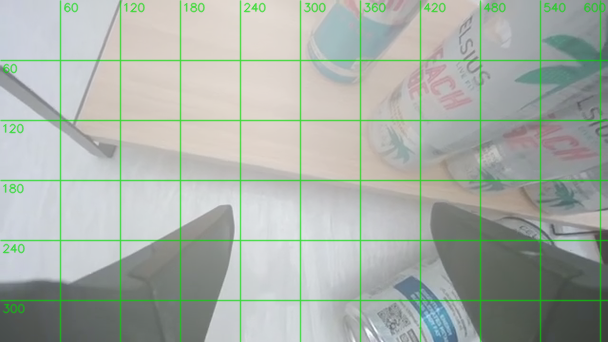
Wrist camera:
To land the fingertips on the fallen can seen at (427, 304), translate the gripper 3 inches right, 4 inches down and 2 inches forward.
